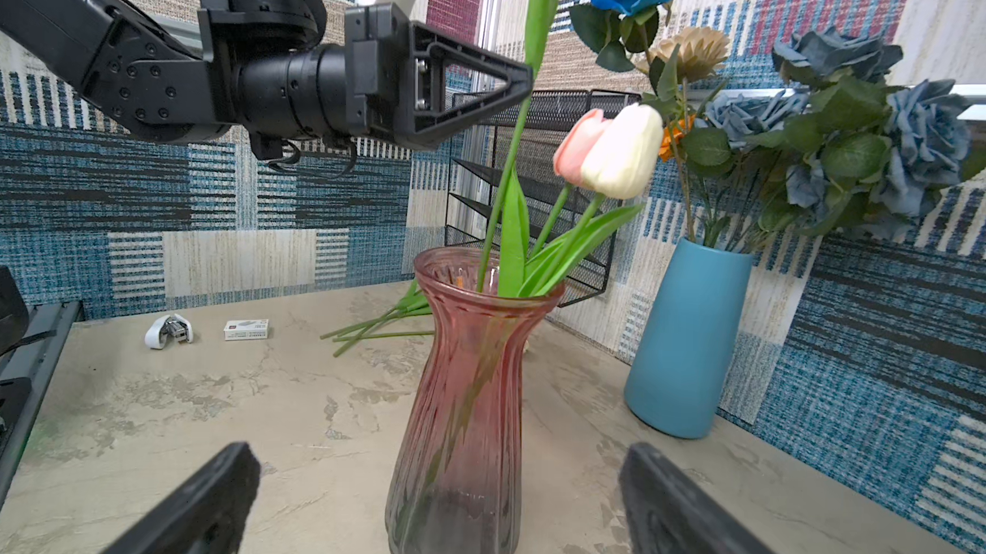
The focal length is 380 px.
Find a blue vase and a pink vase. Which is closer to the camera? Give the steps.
Blue vase: at (688, 337), depth ≈ 43.1 cm
Pink vase: at (454, 492), depth ≈ 25.2 cm
Comparison: 25.2 < 43.1
Answer: pink vase
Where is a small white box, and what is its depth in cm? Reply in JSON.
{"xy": [239, 330], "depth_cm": 55.3}
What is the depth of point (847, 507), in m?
0.39
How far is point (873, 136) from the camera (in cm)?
29.9
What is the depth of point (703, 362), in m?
0.43
